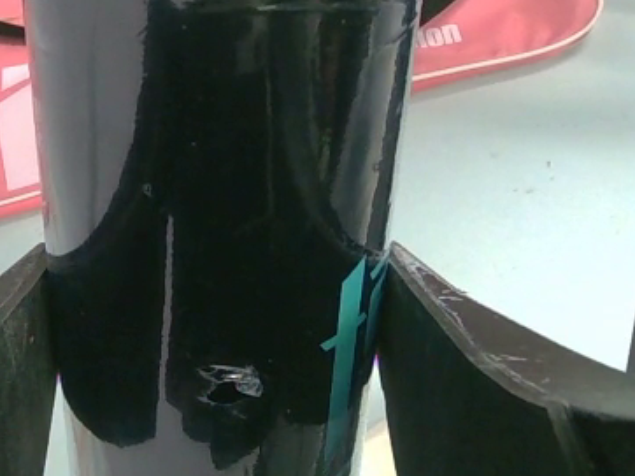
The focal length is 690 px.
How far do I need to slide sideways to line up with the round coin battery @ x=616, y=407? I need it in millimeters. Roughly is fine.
Round coin battery not visible.
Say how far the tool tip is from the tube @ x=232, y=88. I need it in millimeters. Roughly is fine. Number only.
65
